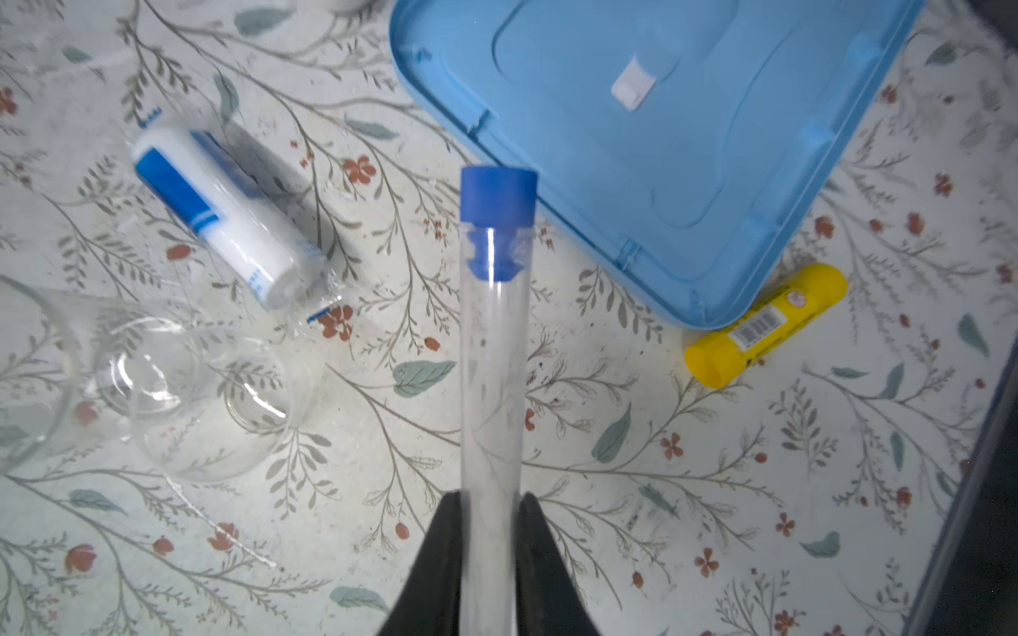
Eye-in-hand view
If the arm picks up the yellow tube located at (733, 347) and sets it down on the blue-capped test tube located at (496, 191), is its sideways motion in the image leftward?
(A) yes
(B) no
(A) yes
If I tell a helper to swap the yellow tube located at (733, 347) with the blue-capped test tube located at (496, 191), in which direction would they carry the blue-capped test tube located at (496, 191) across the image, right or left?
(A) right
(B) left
(A) right
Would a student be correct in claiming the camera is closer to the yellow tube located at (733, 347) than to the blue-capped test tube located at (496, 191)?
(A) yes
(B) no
(B) no
